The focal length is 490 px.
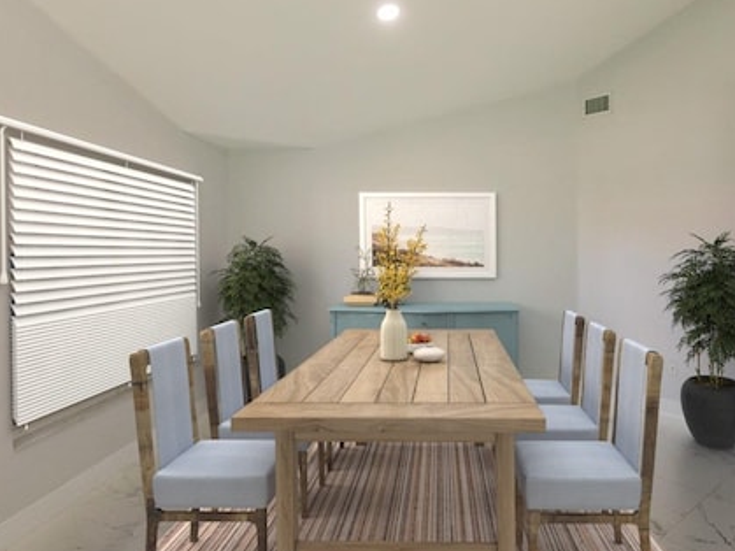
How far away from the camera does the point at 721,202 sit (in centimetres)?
340

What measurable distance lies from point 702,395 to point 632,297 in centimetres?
115

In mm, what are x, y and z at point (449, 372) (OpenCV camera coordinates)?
(420, 473, 2388)

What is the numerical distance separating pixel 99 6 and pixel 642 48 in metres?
4.03

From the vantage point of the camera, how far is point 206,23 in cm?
299

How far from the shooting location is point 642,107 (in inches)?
155

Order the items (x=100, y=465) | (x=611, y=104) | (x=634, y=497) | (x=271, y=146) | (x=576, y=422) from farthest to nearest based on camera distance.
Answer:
(x=271, y=146) → (x=611, y=104) → (x=100, y=465) → (x=576, y=422) → (x=634, y=497)

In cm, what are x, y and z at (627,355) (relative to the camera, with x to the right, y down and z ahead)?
(120, 37, 212)

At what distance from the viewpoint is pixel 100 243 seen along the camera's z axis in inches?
133

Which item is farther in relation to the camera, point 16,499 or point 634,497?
point 16,499

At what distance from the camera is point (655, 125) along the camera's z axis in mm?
3851

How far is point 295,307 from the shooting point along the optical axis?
207 inches

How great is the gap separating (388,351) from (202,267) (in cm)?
268

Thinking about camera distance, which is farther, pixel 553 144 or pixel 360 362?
pixel 553 144

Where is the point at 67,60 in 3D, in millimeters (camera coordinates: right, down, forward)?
(-1679, -1241, 3035)

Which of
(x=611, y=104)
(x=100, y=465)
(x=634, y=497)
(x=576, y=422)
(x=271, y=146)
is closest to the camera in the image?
(x=634, y=497)

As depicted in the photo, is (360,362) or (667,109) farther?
(667,109)

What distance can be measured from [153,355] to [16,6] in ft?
6.38

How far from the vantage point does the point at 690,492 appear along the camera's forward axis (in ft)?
8.80

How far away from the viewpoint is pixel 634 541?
7.40ft

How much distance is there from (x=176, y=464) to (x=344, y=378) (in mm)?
773

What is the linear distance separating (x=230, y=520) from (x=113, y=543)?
888 mm

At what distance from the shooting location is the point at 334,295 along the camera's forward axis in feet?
17.0
